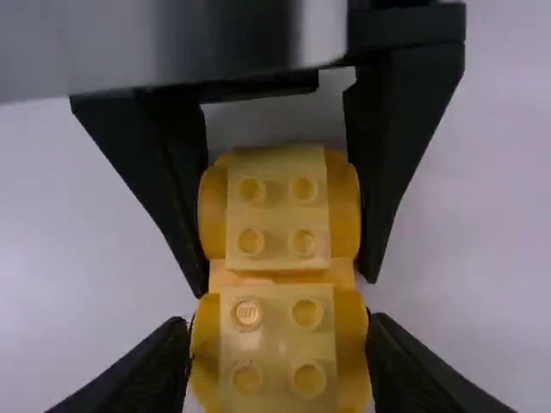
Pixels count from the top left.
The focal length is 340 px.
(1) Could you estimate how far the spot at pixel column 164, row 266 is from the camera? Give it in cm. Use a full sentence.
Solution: The spot at pixel column 164, row 266 lies at roughly 14.5 cm from the camera.
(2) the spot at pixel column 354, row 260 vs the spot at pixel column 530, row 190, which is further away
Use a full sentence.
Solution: Of the spot at pixel column 354, row 260 and the spot at pixel column 530, row 190, the camera is farther from the spot at pixel column 530, row 190.
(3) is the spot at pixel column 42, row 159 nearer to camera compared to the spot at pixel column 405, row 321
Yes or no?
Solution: no
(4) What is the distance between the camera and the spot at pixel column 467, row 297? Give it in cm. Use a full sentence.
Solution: The estimated depth of the spot at pixel column 467, row 297 from the camera is 13.2 cm.
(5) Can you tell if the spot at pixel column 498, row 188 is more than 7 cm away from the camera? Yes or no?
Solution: yes
